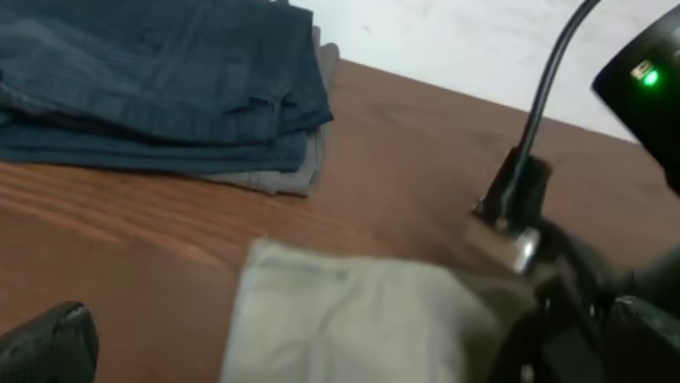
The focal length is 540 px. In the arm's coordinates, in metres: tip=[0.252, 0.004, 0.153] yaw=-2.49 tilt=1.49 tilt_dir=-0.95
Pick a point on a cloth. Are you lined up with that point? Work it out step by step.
Cloth: pixel (367, 336)
Going straight down, the gripper lands: below the image
Gap right in the image ≈ 0.059 m
Gap up in the image ≈ 0.131 m
Image right, in the arm's axes = (cos(yaw), sin(yaw)) = (cos(-2.49), sin(-2.49)) = (-0.795, -0.606)
Image up, in the arm's axes = (-sin(yaw), cos(yaw)) = (0.606, -0.795)
Move = gap right × image right + gap up × image up = 0.059 × (-0.795, -0.606) + 0.131 × (0.606, -0.795) = (0.032, -0.140) m
Goal = tip + move = (0.252, 0.004) + (0.032, -0.140) = (0.284, -0.136) m
Distance to move = √(0.032² + (-0.140)²) = 0.144 m
Lined up (within 0.02 m)? 0.144 ≥ 0.02, so no
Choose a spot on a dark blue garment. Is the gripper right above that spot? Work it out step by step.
Dark blue garment: pixel (125, 66)
Going straight down, the gripper lands: below the image
Gap right in the image ≈ -0.132 m
Gap up in the image ≈ 0.289 m
Image right, in the arm's axes = (cos(yaw), sin(yaw)) = (cos(-2.49), sin(-2.49)) = (-0.795, -0.606)
Image up, in the arm's axes = (-sin(yaw), cos(yaw)) = (0.606, -0.795)
Move = gap right × image right + gap up × image up = -0.132 × (-0.795, -0.606) + 0.289 × (0.606, -0.795) = (0.280, -0.150) m
Goal = tip + move = (0.252, 0.004) + (0.280, -0.150) = (0.532, -0.146) m
Distance to move = √(0.280² + (-0.150)²) = 0.318 m
Lined up (within 0.02 m)? 0.318 ≥ 0.02, so no
